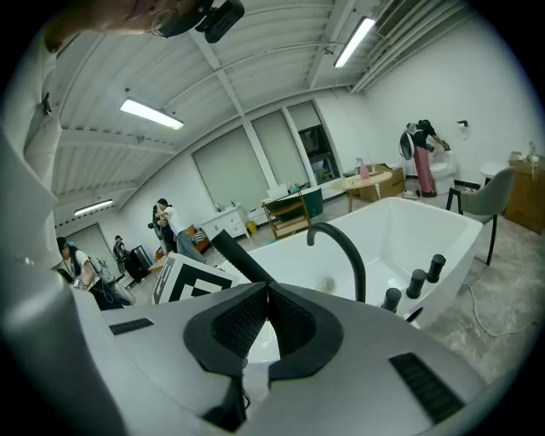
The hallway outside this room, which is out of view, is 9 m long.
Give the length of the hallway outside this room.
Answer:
9 m
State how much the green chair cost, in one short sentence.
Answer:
The photo can't show what the green chair cost.
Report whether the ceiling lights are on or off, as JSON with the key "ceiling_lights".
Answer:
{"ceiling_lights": "on"}
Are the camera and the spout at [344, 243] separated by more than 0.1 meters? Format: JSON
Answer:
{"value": true}
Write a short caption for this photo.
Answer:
Gripper beside a white bathtub in a busy room
